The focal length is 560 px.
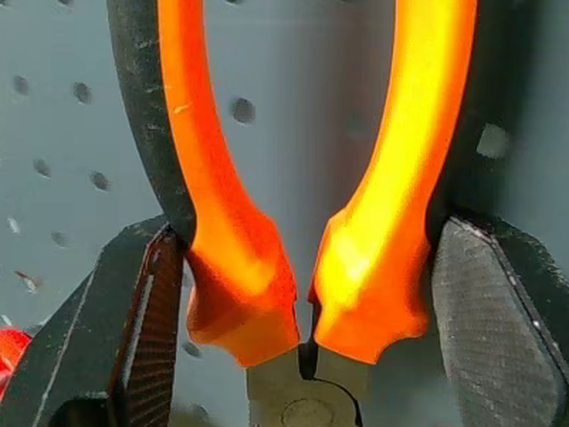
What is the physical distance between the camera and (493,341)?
7.5 centimetres

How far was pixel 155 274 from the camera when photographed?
76mm

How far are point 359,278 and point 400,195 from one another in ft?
0.05

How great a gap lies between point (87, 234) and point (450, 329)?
105 millimetres

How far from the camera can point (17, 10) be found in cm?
13.1

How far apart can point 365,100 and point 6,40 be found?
0.318 ft

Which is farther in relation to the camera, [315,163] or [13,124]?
[13,124]

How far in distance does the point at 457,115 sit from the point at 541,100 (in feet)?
0.06

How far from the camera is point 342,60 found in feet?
0.32

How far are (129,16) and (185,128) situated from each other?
0.02m

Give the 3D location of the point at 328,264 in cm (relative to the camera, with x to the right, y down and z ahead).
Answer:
(0.7, 0.8, 9.0)

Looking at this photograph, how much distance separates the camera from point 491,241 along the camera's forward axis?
8.0 cm

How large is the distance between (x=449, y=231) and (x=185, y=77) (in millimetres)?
47

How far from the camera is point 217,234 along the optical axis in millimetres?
83

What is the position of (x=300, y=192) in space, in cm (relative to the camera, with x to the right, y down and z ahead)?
(0.3, -0.4, 11.4)

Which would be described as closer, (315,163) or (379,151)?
(379,151)

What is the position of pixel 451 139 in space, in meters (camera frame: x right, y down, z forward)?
(0.023, -0.010, 0.080)

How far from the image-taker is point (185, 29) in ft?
0.23

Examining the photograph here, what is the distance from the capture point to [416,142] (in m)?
0.08

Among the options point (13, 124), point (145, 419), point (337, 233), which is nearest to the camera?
point (145, 419)

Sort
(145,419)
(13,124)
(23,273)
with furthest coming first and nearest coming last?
(23,273) > (13,124) > (145,419)

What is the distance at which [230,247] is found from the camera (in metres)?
0.08

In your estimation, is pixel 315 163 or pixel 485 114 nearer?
pixel 485 114
